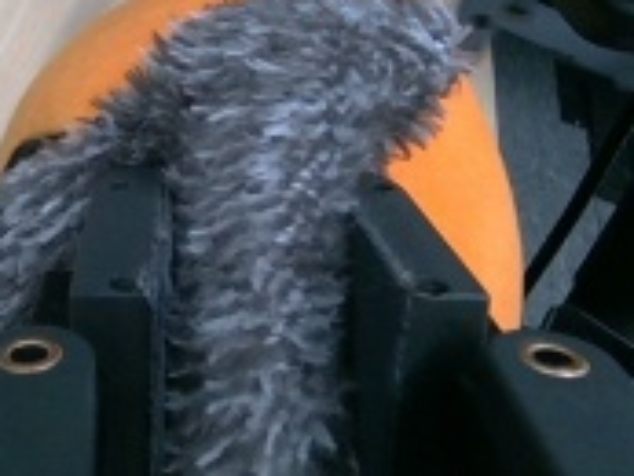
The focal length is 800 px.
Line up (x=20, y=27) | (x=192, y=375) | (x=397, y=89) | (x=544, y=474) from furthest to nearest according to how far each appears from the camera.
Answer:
1. (x=20, y=27)
2. (x=397, y=89)
3. (x=192, y=375)
4. (x=544, y=474)

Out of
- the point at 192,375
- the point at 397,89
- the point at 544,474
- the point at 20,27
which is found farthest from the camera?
the point at 20,27

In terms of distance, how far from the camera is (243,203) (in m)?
0.09

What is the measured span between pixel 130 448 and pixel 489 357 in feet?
0.11

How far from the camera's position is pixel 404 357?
7.8cm

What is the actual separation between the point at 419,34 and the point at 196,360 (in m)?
0.06

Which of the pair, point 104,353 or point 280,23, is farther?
point 280,23

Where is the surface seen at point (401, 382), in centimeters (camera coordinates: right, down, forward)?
(0.7, 1.4, 7.9)

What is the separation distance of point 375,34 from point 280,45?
0.046 ft

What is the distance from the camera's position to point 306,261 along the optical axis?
90 millimetres

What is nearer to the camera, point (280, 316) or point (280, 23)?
point (280, 316)

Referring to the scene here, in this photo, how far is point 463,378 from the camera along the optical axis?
3.10 inches

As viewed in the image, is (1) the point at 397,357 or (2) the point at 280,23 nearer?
(1) the point at 397,357

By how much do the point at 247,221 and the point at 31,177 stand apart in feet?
0.10

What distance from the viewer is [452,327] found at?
78 millimetres

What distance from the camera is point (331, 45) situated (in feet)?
0.37

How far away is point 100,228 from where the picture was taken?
3.32 inches

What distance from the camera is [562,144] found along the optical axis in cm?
146.2

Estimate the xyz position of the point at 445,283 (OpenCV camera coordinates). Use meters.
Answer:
(0.012, 0.004, 0.080)

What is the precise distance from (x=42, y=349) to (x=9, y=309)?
0.03 metres

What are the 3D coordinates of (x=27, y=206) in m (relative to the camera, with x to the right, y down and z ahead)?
(-0.037, -0.004, 0.097)

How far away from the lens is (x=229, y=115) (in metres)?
0.10
